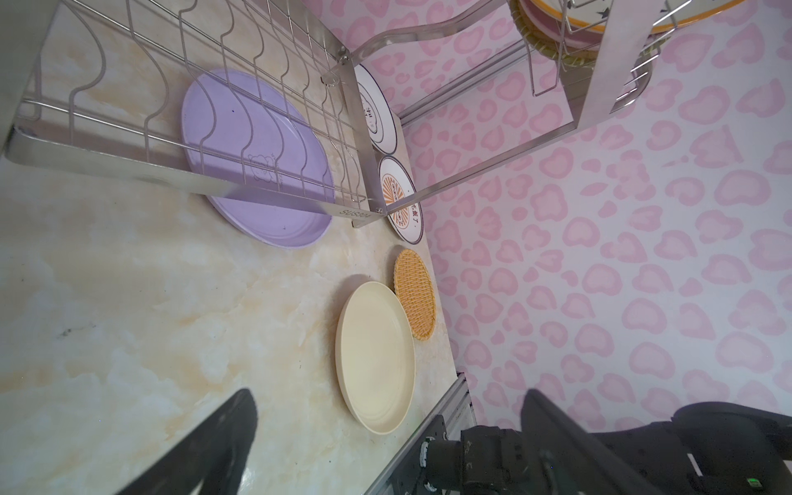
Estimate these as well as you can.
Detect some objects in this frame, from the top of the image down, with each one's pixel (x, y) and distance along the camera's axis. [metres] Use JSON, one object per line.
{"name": "woven basket", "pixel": [547, 47], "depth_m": 0.283}
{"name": "cream plate", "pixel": [380, 123], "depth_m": 0.682}
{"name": "purple plate", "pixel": [236, 124], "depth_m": 0.307}
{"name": "white plate with yellow rim", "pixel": [396, 184], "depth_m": 0.667}
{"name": "woven basket", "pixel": [414, 288], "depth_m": 0.602}
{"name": "cream plate", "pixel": [375, 363], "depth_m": 0.420}

